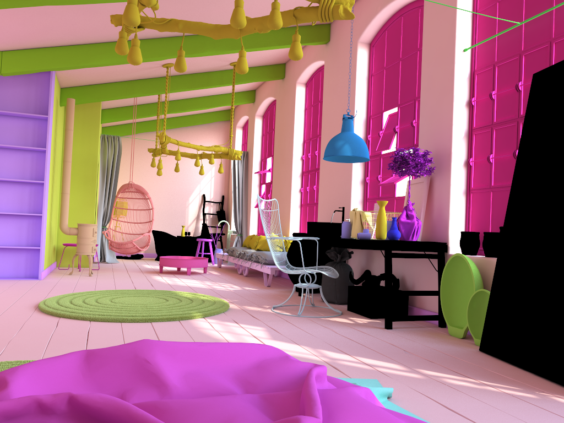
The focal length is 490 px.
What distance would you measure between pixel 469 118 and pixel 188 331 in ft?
11.1

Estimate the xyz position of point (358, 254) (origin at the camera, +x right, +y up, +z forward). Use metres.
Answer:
(1.01, -0.49, 6.41)

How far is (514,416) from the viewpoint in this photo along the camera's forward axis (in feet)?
7.84

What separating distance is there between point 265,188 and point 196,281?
12.6ft

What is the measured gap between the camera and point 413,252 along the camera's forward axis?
5287 millimetres

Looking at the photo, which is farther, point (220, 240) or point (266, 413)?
point (220, 240)

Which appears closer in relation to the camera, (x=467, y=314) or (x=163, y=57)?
(x=467, y=314)

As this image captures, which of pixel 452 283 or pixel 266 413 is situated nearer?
pixel 266 413

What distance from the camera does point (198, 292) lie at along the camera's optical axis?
6.38 meters

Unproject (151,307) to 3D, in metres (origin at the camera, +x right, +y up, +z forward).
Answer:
(-1.27, -0.88, 4.72)

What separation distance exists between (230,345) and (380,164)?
16.7 ft

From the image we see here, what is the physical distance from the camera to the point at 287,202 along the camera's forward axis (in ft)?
29.7

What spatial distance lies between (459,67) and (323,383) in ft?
13.6

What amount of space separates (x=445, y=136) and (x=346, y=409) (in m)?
4.10

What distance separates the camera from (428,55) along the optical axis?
17.1 ft

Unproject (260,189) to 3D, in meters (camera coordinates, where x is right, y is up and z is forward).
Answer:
(-0.51, 0.64, 11.36)

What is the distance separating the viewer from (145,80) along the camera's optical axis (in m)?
8.63

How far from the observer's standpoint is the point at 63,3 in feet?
14.9

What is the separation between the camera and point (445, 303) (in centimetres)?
445

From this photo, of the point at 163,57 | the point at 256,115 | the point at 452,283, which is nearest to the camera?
the point at 452,283

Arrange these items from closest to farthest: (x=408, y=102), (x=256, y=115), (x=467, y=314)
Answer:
(x=467, y=314), (x=408, y=102), (x=256, y=115)

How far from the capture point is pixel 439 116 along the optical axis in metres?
4.98

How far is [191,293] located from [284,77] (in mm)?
5291
